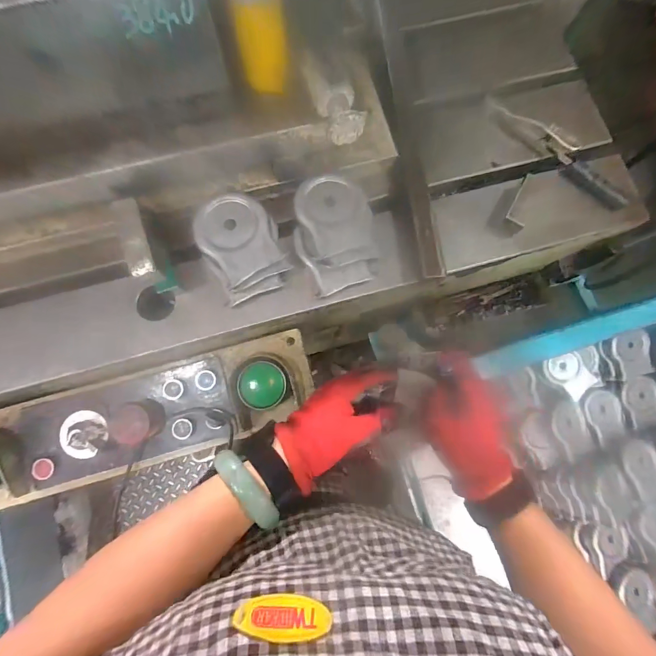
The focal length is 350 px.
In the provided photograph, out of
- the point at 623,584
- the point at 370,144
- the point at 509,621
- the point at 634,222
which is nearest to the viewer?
the point at 509,621

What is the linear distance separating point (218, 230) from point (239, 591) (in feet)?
1.317

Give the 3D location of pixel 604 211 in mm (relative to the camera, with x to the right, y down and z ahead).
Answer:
(446, -190, 563)

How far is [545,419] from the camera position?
0.851 metres

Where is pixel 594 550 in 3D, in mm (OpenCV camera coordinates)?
(612, 509, 810)

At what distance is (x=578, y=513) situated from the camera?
0.806 metres

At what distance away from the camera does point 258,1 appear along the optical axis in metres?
0.338

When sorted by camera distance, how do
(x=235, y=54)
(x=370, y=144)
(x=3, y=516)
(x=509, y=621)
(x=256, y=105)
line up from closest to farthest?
(x=509, y=621), (x=235, y=54), (x=256, y=105), (x=370, y=144), (x=3, y=516)

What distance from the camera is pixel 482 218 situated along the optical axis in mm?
561

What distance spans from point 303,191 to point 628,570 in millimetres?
1047

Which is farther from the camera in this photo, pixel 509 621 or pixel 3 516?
pixel 3 516

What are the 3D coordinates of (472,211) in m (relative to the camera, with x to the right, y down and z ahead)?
(0.235, -0.191, 0.568)

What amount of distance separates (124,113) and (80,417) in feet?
1.378

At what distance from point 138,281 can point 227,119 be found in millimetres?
254

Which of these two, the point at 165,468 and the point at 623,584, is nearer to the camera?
the point at 165,468

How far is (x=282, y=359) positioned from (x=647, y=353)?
0.928 metres

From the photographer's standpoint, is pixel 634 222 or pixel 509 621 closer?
pixel 509 621

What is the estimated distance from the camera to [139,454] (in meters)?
0.526

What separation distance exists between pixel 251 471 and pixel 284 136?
37.0 centimetres

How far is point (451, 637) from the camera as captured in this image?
177mm

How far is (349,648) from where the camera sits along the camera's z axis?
0.572 ft

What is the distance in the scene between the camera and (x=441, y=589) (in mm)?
201

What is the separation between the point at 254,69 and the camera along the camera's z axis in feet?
1.245
